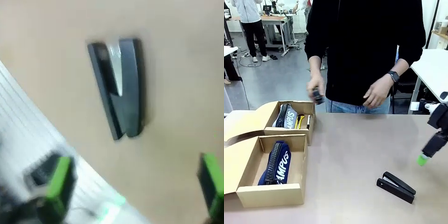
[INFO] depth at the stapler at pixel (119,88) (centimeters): 25.2
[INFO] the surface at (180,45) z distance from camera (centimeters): 22.9
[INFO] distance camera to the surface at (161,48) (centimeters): 23.9
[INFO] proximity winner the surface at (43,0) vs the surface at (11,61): surface at (43,0)
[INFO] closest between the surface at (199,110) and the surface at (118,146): surface at (199,110)
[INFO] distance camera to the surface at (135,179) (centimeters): 31.0
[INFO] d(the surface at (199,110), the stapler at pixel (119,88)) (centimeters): 9.6
